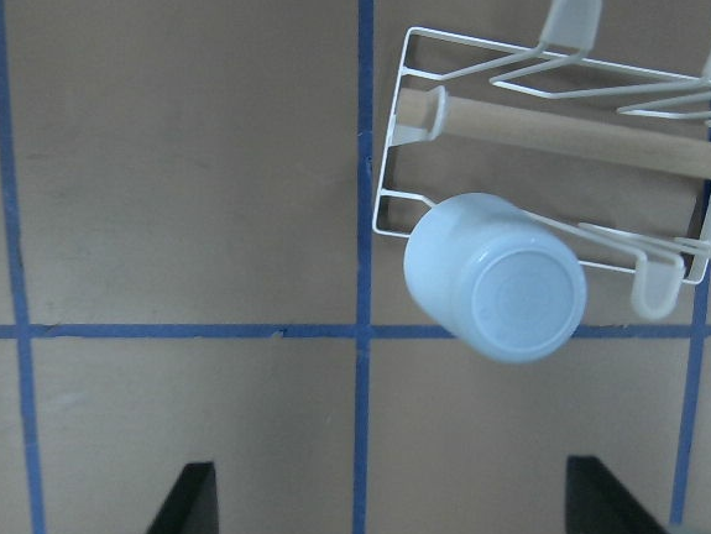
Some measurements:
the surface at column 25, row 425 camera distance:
41 cm
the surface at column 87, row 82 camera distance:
37 cm
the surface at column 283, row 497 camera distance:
43 cm
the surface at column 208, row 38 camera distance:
37 cm
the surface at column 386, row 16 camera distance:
37 cm
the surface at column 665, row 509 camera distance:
44 cm
